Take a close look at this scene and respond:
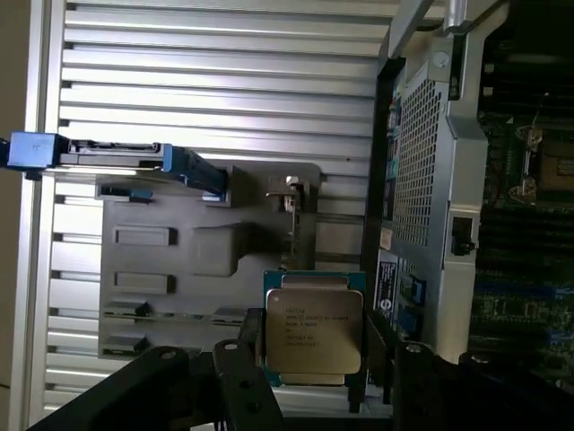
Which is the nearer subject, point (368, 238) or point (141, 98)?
point (368, 238)

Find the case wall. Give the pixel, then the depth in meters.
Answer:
(430, 162), 0.210 meters

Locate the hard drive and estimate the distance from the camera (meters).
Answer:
(99, 154), 0.197 meters

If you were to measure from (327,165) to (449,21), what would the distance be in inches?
6.76

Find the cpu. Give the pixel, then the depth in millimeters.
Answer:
(314,328), 139 millimeters

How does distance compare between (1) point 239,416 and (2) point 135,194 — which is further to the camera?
(2) point 135,194

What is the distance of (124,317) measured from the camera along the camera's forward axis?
32.0 centimetres

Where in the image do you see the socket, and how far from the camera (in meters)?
(548, 166), 0.323 meters

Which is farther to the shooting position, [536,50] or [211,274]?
[536,50]

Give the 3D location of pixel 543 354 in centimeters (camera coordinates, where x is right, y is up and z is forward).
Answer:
(24.1, -12.6, 32.7)

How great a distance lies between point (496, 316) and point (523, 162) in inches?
5.75

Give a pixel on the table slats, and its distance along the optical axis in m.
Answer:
(225, 54), 0.346 m

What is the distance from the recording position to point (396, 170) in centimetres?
28.6

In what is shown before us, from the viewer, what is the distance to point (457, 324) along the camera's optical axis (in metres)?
0.179

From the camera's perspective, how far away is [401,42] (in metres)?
0.259

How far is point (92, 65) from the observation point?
353 mm

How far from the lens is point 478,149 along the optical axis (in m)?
0.178

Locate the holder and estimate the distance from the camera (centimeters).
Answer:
(170, 269), 34.1 centimeters

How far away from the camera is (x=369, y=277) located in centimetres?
32.5

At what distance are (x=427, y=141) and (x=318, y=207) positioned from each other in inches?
5.72

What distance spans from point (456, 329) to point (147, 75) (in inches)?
13.62

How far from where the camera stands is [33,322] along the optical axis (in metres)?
0.360

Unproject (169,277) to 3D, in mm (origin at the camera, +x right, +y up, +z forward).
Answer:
(-112, -55, 336)
